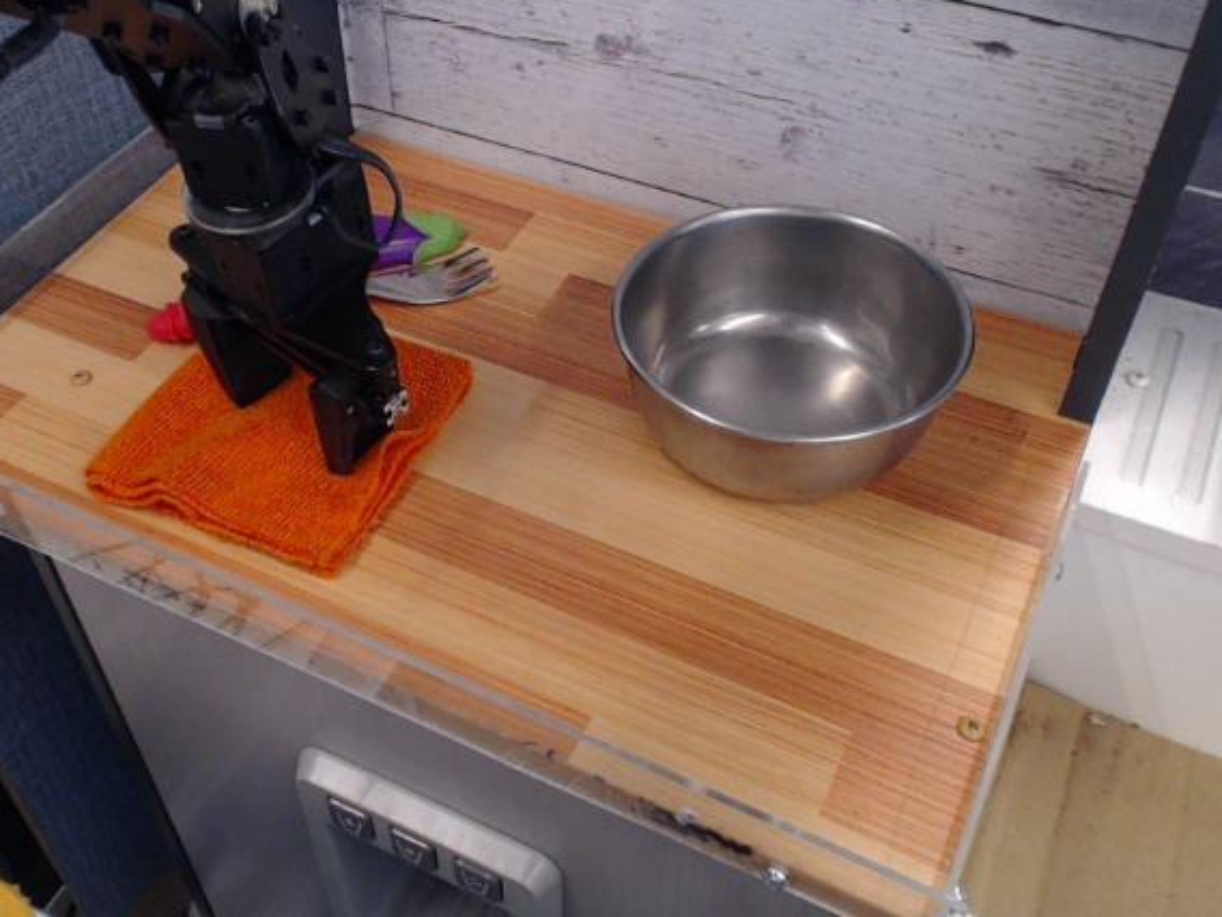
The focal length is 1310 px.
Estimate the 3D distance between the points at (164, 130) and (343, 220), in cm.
6.3
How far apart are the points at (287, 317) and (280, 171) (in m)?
0.053
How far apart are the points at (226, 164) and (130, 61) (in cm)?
3.8
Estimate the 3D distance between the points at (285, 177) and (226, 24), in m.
0.064
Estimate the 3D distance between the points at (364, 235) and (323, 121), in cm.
4.7
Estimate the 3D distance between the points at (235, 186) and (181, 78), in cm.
3.4
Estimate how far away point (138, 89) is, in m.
0.364
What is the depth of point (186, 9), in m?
0.311
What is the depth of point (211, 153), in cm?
37.5
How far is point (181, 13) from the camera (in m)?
0.309
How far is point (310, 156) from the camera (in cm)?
38.8
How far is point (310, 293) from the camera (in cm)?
42.4
